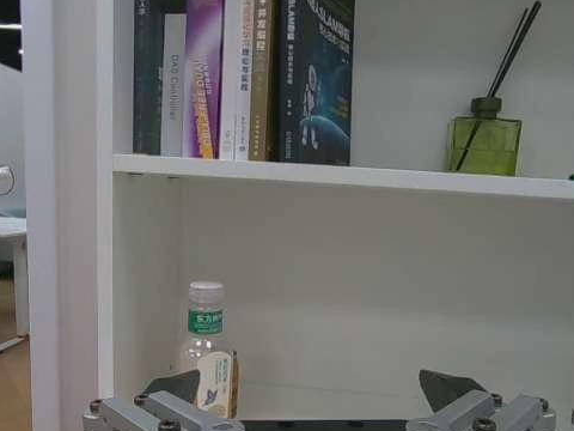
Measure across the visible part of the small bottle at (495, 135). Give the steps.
Real span ≈ 8.8 cm
Opposite edges: (451, 132), (519, 138)
Span in pixels = √((519 - 451)² + (138 - 132)²) = 68 px
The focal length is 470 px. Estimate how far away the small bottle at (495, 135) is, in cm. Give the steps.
Depth = focal length × real span / span in pixels = 470 × 8.8 / 68 = 60.8 cm
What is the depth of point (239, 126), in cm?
51.5
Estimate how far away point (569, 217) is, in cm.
67.1
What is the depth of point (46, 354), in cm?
78.1
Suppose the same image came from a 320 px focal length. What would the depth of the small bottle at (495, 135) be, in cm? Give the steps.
Depth = focal length × real span / span in pixels = 320 × 8.8 / 68 = 41.4 cm
